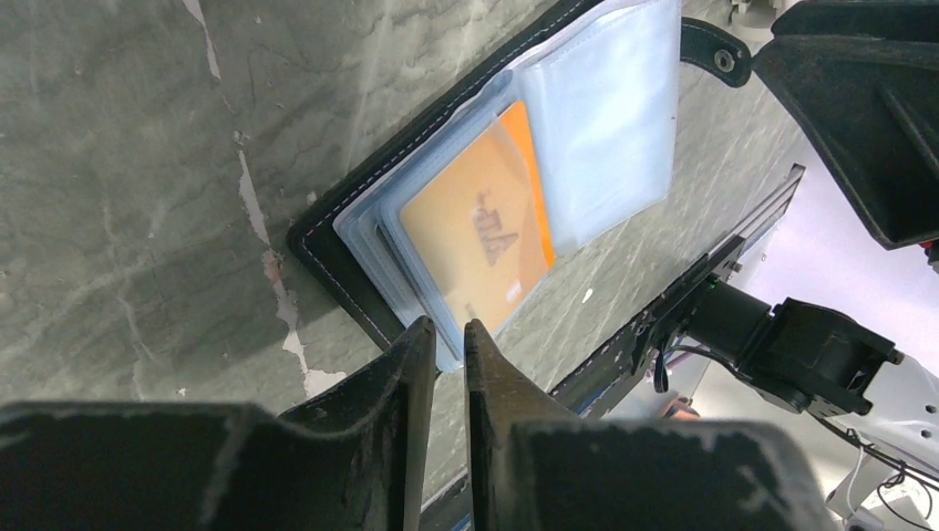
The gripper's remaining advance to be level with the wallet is 47 millimeters.
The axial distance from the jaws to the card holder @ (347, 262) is 6 millimeters.
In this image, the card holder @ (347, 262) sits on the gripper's left.
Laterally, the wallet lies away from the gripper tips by 25 millimeters right.
